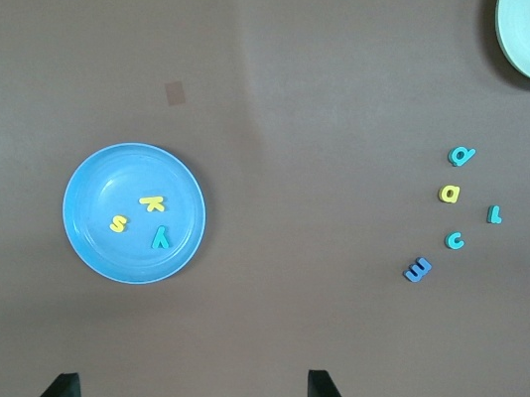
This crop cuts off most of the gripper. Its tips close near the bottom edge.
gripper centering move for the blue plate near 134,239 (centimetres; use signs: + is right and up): (-11.6, +1.8)
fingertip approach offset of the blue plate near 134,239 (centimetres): 40.1
